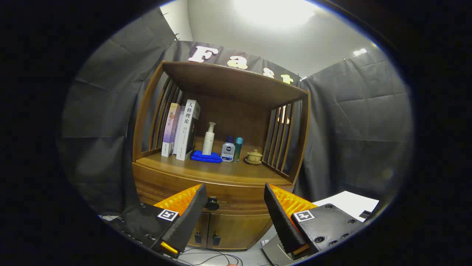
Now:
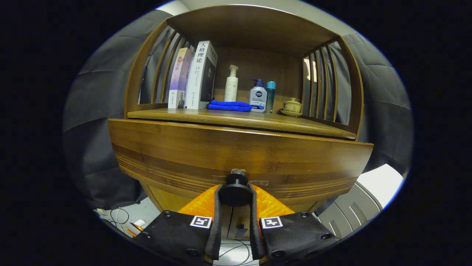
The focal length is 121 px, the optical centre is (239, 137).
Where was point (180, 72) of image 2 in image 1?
[172, 128]
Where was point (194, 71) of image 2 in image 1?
[182, 130]
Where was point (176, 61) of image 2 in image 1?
[169, 116]
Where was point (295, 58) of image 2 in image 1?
[265, 109]
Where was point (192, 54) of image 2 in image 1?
[181, 109]
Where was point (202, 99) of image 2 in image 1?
[187, 152]
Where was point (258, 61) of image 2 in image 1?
[233, 113]
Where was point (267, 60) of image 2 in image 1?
[240, 112]
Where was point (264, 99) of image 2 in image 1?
[232, 153]
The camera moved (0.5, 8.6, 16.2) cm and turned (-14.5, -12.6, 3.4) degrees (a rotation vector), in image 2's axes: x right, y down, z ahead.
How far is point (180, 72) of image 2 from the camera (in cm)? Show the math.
Match in image 1: (172, 128)
Lens distortion: too large to triangulate
Estimated depth ≈ 28.4 cm
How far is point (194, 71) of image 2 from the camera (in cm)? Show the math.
Match in image 1: (182, 130)
Lens distortion: too large to triangulate
Estimated depth ≈ 28.1 cm
